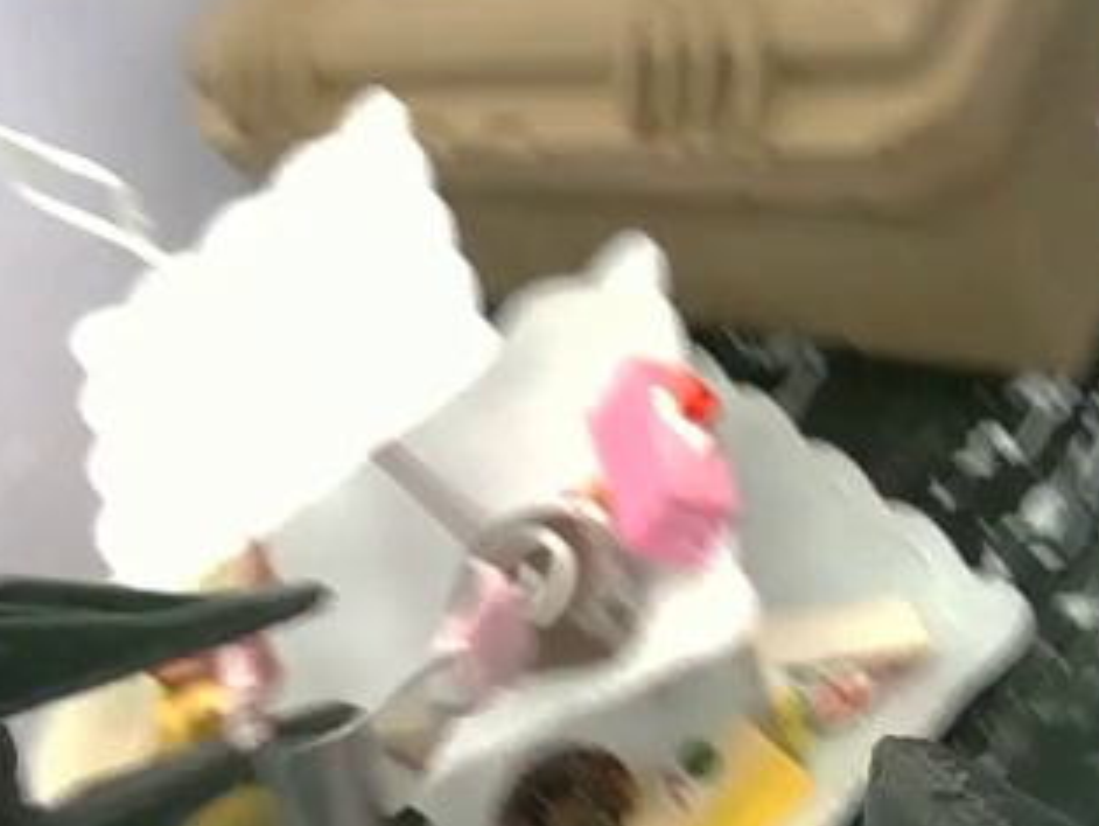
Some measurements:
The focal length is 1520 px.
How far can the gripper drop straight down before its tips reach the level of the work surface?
Approx. 16.2 in.
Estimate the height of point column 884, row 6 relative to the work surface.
Approx. 8.4 in.
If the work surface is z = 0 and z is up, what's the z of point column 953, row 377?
Approx. 0.0 in.
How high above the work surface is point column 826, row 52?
Approx. 8.1 in.
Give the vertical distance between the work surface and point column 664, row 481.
Approx. 6.6 in.
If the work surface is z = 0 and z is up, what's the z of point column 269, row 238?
Approx. 10.3 in.
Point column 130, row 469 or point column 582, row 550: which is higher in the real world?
Point column 130, row 469.
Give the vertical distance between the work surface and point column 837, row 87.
Approx. 7.5 in.
